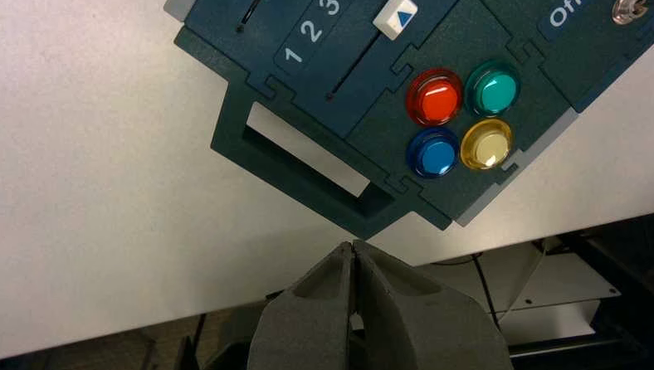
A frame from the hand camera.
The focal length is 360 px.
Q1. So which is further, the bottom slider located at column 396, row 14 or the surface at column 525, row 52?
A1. The surface at column 525, row 52

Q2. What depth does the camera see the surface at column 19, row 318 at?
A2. About 13.7 in

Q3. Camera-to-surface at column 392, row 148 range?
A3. About 8.5 in

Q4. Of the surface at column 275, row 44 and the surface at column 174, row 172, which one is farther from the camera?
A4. The surface at column 174, row 172

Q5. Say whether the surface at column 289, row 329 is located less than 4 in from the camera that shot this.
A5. Yes

